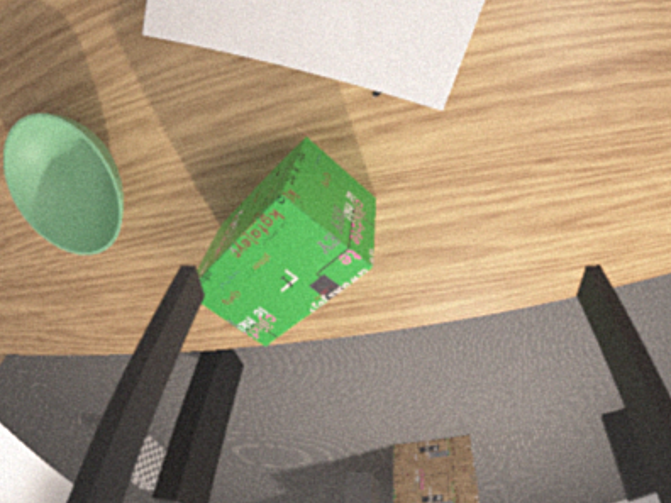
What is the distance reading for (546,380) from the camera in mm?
1955

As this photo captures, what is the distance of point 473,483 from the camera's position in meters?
2.055

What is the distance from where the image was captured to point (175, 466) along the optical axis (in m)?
1.435

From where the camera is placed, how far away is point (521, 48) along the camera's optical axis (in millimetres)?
267

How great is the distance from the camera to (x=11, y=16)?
28.1cm

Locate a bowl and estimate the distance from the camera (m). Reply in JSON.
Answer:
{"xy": [65, 183], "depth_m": 0.378}

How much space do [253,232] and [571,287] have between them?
314mm

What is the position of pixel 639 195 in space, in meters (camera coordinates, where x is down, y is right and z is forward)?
(-0.046, 0.271, 0.325)

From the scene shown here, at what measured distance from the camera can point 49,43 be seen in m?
0.297

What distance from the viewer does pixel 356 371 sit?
1992mm

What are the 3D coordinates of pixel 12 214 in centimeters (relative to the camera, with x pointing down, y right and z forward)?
(-3.2, -37.8, 41.8)

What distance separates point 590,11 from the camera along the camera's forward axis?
241 millimetres
